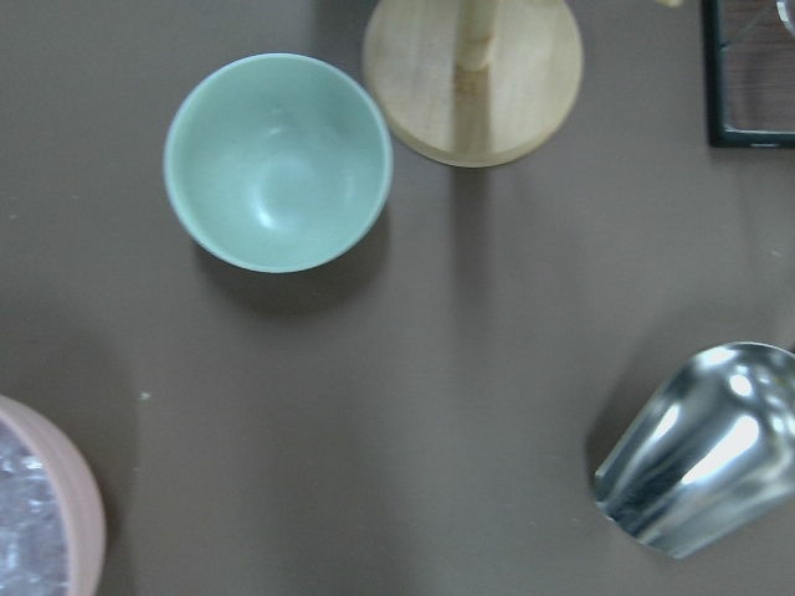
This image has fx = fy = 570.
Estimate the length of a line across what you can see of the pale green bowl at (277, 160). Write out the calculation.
Physical size ≈ 13.6 cm
Opposite edges: (164, 162), (391, 162)
Apparent size = 391 - 164 = 227 px
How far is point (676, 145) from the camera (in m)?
0.396
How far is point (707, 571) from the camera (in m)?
0.371
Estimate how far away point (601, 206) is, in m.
0.393
